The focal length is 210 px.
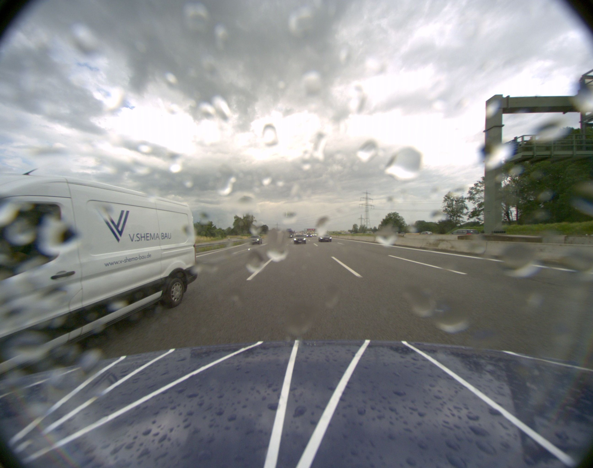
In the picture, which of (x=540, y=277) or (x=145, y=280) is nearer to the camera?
(x=145, y=280)

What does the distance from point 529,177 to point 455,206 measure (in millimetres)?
20190

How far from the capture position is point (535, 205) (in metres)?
62.0

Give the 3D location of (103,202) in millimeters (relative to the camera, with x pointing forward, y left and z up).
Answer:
(3040, 2831, 494)

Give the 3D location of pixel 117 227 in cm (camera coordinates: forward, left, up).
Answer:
(319, 277, 14)

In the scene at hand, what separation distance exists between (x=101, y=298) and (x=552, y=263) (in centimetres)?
1425

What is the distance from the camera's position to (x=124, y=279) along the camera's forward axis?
3.25 meters

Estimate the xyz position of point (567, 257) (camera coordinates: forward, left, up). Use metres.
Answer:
(8.12, -10.54, -0.83)

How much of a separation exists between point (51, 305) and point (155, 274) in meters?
1.66

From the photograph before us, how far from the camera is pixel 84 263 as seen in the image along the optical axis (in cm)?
269

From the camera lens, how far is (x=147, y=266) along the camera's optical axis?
12.3 ft

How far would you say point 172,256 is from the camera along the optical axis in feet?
14.8

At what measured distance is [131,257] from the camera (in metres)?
3.44

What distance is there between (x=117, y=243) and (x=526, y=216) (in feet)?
314

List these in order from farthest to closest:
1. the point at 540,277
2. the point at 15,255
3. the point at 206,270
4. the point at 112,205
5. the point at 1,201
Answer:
the point at 206,270 → the point at 540,277 → the point at 112,205 → the point at 15,255 → the point at 1,201

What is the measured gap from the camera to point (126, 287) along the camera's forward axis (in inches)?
130

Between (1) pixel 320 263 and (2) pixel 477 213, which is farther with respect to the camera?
(2) pixel 477 213

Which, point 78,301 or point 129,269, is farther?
point 129,269

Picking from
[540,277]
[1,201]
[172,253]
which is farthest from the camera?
[540,277]

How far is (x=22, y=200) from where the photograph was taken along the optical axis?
2247mm

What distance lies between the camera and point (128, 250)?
336 centimetres

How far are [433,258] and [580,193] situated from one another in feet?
251

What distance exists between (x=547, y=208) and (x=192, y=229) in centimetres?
10030
